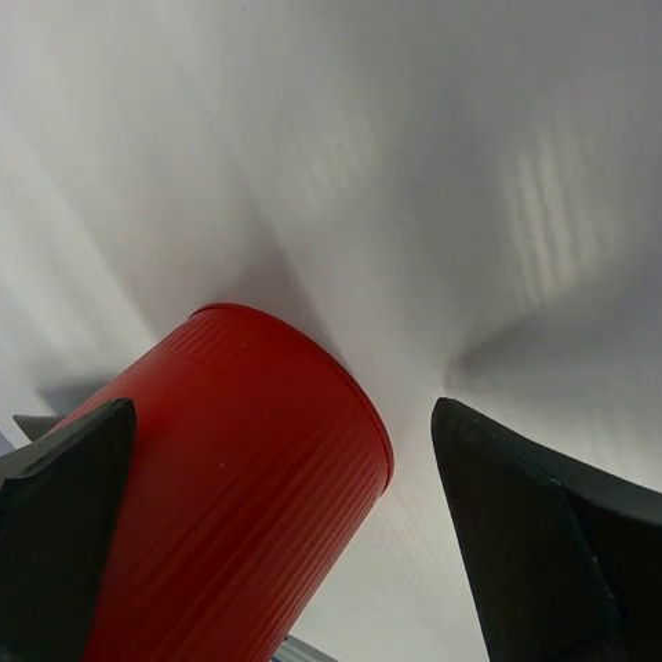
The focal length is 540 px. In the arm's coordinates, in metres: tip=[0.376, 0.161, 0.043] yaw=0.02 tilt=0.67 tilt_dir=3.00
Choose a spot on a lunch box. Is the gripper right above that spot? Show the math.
Lunch box: pixel (242, 469)
Going straight down, the gripper lands at: (350, 337)
Gap right in the picture ≈ -0.002 m
Gap up in the picture ≈ -0.014 m
Picture right, in the arm's axes = (cos(yaw), sin(yaw)) = (cos(0.02), sin(0.02)) = (1.000, 0.020)
Picture up, in the arm's axes = (-sin(yaw), cos(yaw)) = (-0.020, 1.000)
Move = gap right × picture right + gap up × picture up = -0.002 × (1.000, 0.020) + (-0.014) × (-0.020, 1.000) = (-0.002, -0.014) m
Goal = tip + move = (0.376, 0.161) + (-0.002, -0.014) = (0.374, 0.147) m
Distance to move = √((-0.002)² + (-0.014)²) = 0.014 m
Lined up (within 0.02 m)? 0.014 < 0.02, so yes
